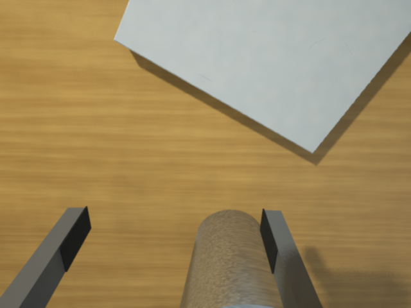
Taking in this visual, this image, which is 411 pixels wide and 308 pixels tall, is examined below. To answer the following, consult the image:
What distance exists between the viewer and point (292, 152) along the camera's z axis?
0.216 metres

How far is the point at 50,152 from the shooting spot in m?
0.216

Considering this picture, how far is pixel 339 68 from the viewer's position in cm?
16.8

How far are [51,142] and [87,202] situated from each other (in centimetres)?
5.9

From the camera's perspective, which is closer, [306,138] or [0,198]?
[306,138]

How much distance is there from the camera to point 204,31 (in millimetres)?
160

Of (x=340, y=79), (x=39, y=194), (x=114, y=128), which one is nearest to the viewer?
(x=340, y=79)

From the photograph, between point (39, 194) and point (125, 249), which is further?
point (125, 249)

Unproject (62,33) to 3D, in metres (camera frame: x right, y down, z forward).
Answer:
(-0.094, -0.079, 0.180)

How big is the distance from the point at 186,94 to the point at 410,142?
0.177 meters

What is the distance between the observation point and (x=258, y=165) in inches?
8.68

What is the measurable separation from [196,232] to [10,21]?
0.210 metres

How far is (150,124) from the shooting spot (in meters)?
0.206

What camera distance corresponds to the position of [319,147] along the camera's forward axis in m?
0.214

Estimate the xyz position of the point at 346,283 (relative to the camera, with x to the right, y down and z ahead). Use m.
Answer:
(0.143, 0.132, 0.276)

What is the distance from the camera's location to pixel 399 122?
0.205 meters

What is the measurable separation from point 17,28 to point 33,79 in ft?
0.108
